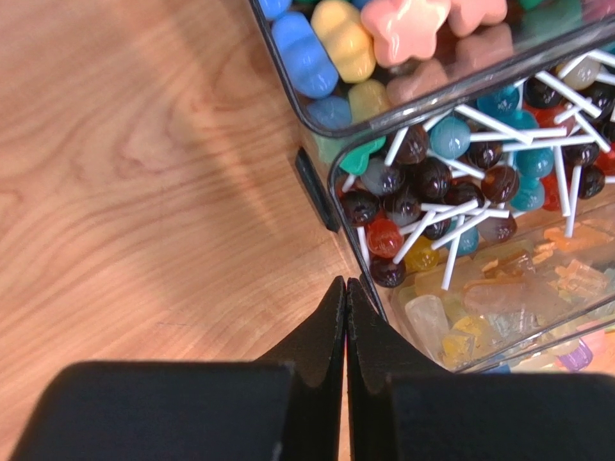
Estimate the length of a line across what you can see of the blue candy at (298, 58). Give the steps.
Real size ≈ 1.2 cm
Opposite edges: (284, 67), (322, 45)
Size in the image = √((322 - 284)² + (67 - 45)²) = 44 px
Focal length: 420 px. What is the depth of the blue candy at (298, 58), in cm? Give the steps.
Depth = focal length · real size / size in the image = 420 · 1.2 / 44 = 11.5 cm
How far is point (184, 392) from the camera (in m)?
0.032
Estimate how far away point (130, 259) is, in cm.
15.0
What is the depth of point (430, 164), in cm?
14.7
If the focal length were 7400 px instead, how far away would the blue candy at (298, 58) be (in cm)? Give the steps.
Depth = focal length · real size / size in the image = 7400 · 1.2 / 44 = 201.8 cm
